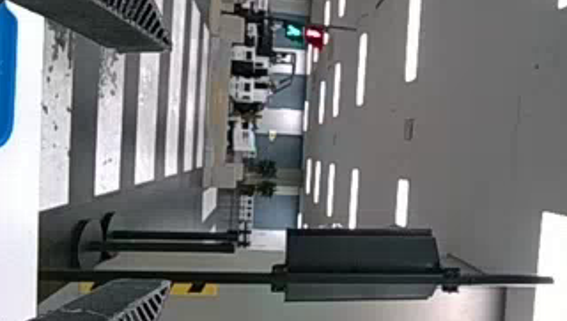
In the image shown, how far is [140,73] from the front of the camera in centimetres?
306.5

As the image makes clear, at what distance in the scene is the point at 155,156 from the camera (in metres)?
3.56

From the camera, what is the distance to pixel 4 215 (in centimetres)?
45.6

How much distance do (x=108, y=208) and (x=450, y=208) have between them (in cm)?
263.4

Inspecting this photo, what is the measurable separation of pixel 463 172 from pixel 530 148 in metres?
0.81

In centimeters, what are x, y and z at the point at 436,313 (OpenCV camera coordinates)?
(95.6, 95.2, 230.5)

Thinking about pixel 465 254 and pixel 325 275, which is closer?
pixel 325 275

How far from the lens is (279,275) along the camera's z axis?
1.56m

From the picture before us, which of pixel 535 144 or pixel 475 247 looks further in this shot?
pixel 475 247

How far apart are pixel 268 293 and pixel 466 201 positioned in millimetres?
1731

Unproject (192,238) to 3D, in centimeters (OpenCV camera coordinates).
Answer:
(-60.4, 52.3, 261.5)

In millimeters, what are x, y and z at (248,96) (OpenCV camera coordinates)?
(-750, -1426, 8671)

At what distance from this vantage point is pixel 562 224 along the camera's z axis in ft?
6.27

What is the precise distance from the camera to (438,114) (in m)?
3.48

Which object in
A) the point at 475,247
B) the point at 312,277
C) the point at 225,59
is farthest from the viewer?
the point at 225,59

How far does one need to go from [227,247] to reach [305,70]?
967.1cm

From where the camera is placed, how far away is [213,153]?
21.396ft

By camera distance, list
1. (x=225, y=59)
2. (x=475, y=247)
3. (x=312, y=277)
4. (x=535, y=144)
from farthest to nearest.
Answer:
1. (x=225, y=59)
2. (x=475, y=247)
3. (x=535, y=144)
4. (x=312, y=277)

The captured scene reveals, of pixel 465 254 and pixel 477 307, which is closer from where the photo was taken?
pixel 477 307

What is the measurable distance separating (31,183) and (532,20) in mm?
2727

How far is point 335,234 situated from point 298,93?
992.0 centimetres

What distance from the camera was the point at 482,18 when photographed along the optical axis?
111.10 inches

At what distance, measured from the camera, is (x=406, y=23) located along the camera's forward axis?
4416 millimetres
